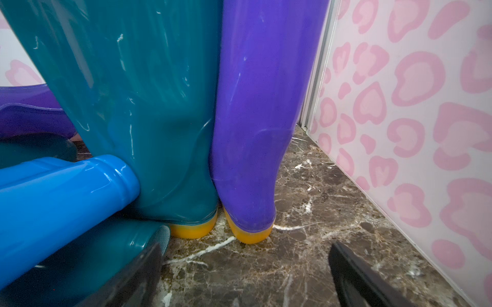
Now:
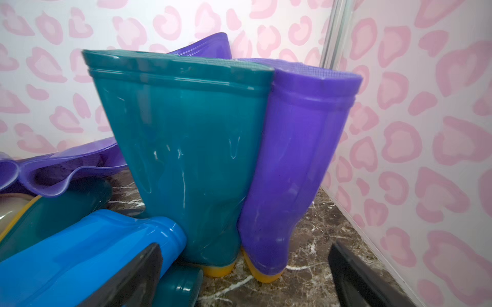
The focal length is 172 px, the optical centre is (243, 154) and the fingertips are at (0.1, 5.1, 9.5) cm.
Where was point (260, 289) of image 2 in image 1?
[242, 250]
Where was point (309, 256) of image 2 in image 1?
[303, 215]
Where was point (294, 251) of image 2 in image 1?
[285, 211]
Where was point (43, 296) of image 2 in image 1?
out of view
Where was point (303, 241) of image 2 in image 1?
[297, 201]
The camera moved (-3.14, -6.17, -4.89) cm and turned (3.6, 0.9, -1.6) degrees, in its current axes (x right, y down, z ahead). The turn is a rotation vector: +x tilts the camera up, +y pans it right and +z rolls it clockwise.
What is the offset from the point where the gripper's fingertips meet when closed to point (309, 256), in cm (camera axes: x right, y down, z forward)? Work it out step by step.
Same point in image 1: (303, 215)
Lens distortion: small, but non-square pixels can throw off triangulation
Depth ≈ 29.5 cm
Right of the camera ≈ 11.2 cm
Down from the camera ≈ 16.3 cm
From the fingertips = (right, down, depth) − fingertips = (11.2, 16.3, 29.5) − (0.1, 5.1, 9.5) = (11.1, 11.2, 20.0) cm
Between the fingers? no
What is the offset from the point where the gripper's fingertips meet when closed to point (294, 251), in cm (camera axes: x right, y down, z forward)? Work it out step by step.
Same point in image 1: (285, 211)
Lens distortion: small, but non-square pixels can throw off triangulation
Depth ≈ 30.2 cm
Right of the camera ≈ 8.8 cm
Down from the camera ≈ 15.9 cm
From the fingertips = (right, down, depth) − fingertips = (8.8, 15.9, 30.2) − (0.1, 5.1, 9.5) = (8.7, 10.8, 20.7) cm
Between the fingers? no
